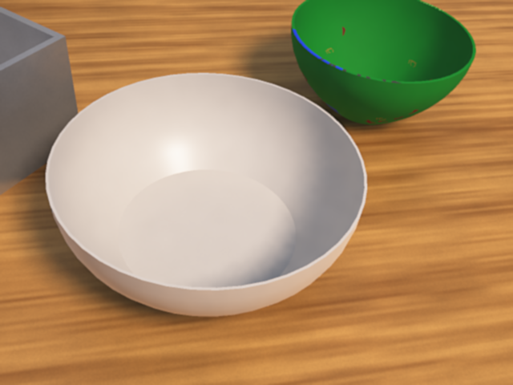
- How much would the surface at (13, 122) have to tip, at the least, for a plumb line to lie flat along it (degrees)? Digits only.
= 0
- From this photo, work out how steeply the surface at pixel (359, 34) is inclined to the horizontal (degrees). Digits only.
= 58
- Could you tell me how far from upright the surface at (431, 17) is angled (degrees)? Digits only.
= 8
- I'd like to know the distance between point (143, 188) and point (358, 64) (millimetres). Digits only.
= 175
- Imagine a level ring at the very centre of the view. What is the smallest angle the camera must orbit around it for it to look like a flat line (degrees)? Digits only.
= 44
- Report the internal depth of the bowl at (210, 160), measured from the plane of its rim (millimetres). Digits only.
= 43
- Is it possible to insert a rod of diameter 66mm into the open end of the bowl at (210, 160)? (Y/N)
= Y
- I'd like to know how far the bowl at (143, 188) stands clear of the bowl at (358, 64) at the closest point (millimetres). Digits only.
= 31
